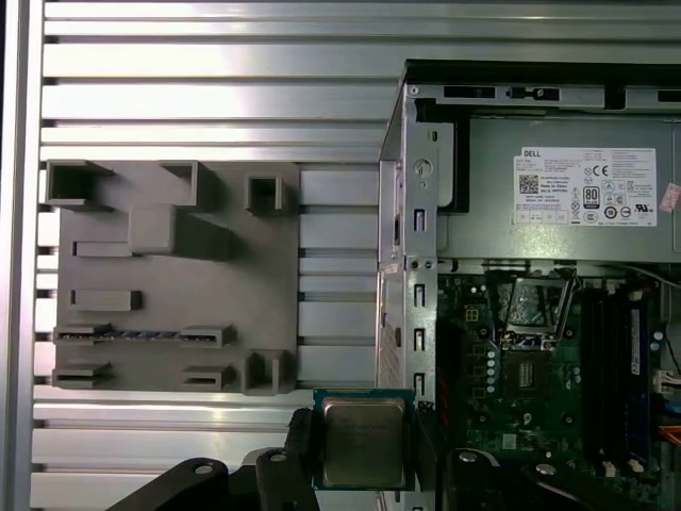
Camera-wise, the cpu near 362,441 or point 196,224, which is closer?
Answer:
cpu near 362,441
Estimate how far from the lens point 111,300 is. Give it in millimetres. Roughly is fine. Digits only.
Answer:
366
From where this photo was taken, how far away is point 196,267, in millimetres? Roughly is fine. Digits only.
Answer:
378
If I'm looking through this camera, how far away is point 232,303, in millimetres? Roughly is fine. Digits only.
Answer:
377
